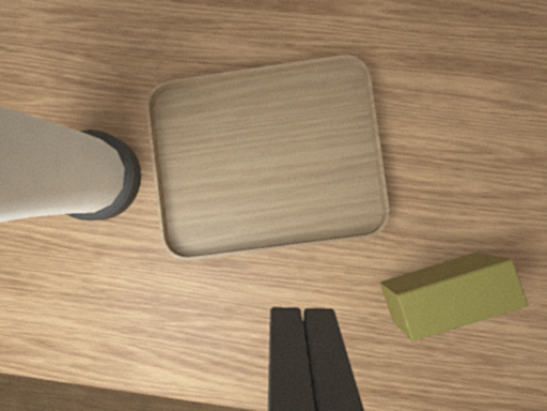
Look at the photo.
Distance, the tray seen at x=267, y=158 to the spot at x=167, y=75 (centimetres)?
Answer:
13.6 centimetres
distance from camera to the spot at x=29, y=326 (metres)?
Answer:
0.354 metres
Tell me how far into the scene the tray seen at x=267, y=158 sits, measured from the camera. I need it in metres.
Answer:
0.344 metres
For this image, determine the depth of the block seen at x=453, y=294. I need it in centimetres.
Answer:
27.8 centimetres
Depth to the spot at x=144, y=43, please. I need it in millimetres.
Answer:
357 millimetres
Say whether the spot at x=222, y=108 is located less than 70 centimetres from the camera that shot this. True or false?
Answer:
True
